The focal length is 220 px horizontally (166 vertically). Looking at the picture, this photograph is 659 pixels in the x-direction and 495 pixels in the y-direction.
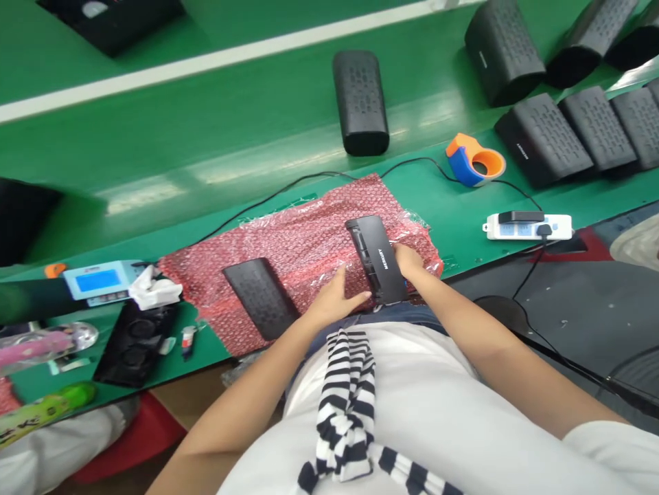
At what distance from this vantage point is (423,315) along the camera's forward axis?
1.287ft

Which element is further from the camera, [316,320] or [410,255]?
[410,255]

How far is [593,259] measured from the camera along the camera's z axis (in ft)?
3.461

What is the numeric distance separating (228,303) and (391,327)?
1.248 feet

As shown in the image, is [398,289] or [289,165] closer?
[398,289]

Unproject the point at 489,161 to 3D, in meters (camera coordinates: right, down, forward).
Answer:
(0.359, -0.261, 0.422)

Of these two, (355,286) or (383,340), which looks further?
(355,286)

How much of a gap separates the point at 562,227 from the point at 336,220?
53.3cm

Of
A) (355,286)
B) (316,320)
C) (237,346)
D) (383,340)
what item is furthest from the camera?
(237,346)

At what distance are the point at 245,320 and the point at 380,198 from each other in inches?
18.76

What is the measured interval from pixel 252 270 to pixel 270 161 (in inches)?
12.97

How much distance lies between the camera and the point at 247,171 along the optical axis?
0.557m

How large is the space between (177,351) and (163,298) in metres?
0.173

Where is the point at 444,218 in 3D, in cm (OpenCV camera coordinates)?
(27.1, -9.1, 46.8)

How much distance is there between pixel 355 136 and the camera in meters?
0.438

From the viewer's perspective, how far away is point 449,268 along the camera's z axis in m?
0.465

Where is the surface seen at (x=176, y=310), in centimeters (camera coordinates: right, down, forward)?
(-32.4, 18.6, 57.9)

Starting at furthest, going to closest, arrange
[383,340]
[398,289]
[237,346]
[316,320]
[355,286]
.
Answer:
[237,346] > [355,286] > [398,289] > [316,320] > [383,340]

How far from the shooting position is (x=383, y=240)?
400mm

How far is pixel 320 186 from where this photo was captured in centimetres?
52.1

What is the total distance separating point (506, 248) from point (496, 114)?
0.397 metres

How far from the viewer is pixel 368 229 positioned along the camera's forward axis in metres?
0.397

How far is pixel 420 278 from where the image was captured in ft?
1.179
